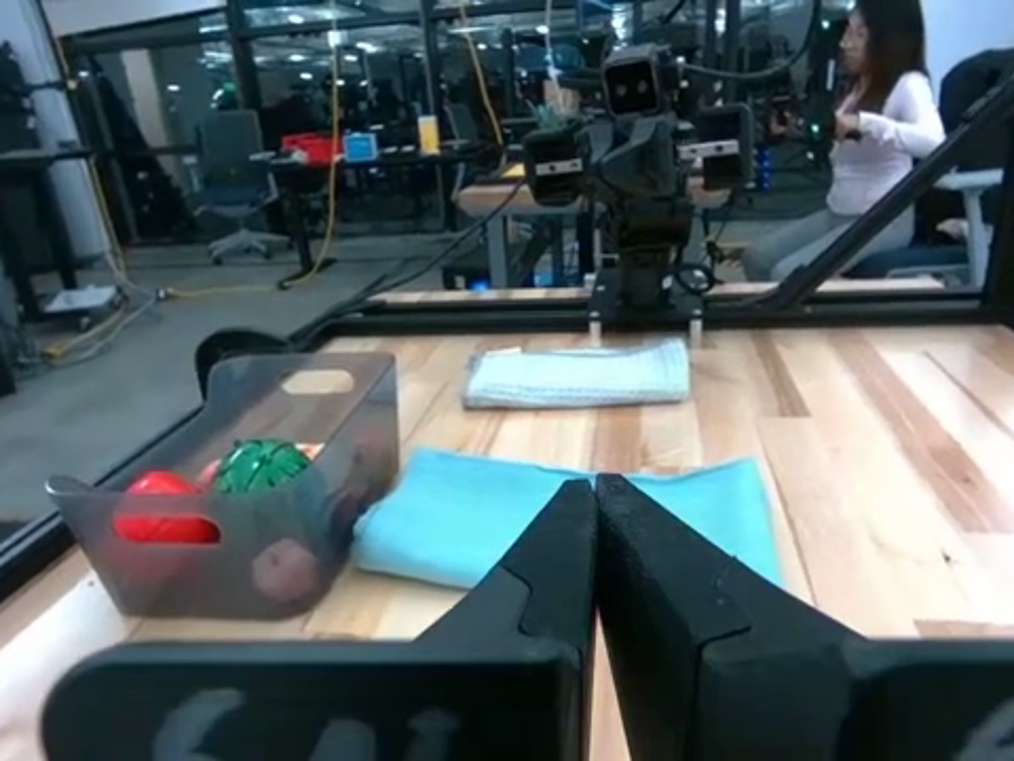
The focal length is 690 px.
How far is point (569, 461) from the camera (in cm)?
49.9
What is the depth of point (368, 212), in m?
4.455
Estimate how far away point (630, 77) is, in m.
0.552
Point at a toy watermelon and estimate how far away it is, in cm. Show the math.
Pixel: (263, 461)
Edges: (220, 467), (307, 467)
Size in pixels = 307 − 220 = 87 px
Actual size ≈ 5.1 cm
Distance from the camera = focal length × actual size ÷ size in pixels = 690 × 5.1 ÷ 87 = 40.4 cm
